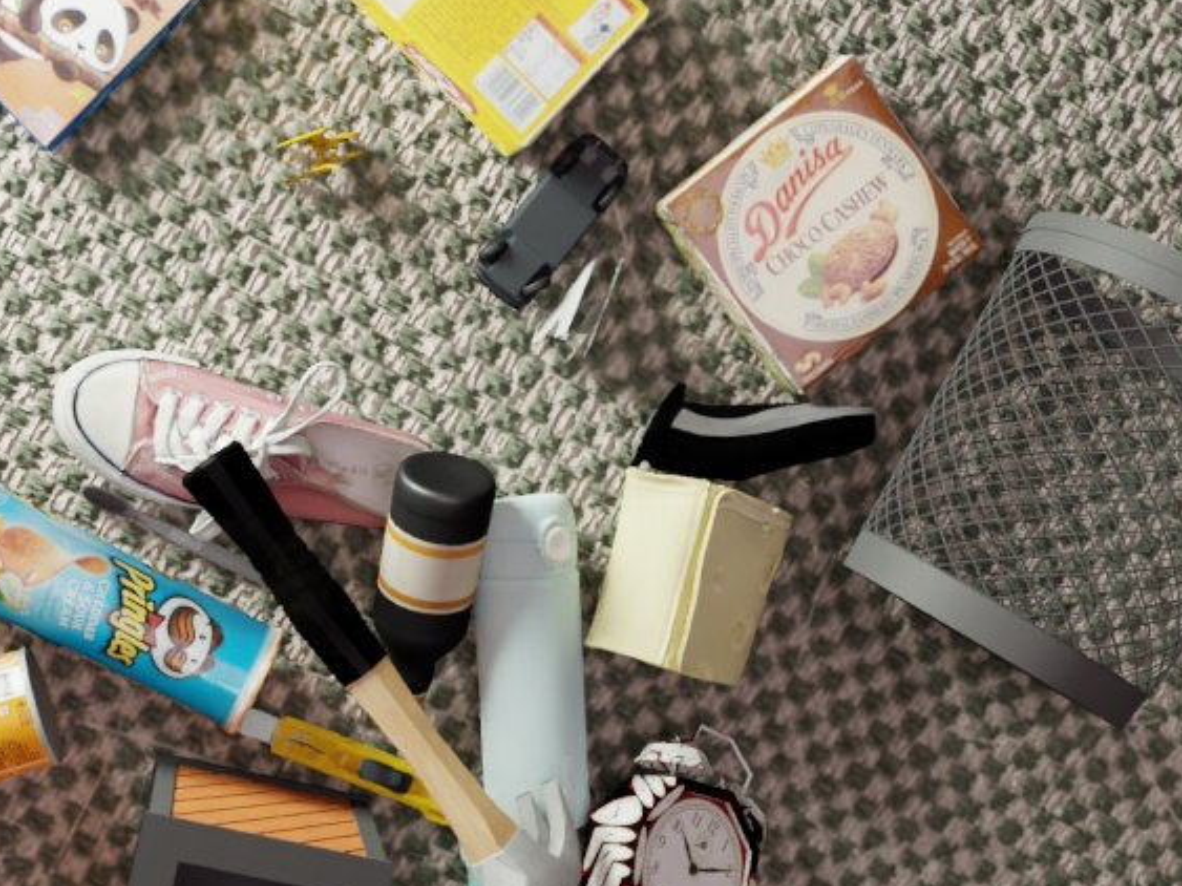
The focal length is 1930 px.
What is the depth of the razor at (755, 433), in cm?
118.4
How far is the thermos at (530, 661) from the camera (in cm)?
118.2
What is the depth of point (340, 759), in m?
1.207
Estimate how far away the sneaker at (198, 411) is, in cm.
114.1
